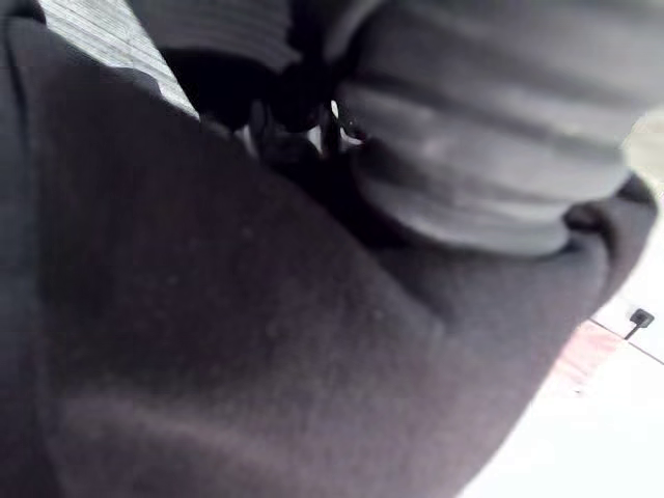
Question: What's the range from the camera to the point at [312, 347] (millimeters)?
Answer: 51 millimeters.

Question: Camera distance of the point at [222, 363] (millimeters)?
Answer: Looks like 47 millimeters.

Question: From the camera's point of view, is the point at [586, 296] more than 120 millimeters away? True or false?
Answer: false

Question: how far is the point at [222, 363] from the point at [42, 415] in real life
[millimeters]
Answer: It comes to 34 millimeters.

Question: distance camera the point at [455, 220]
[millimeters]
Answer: It's about 55 millimeters away.

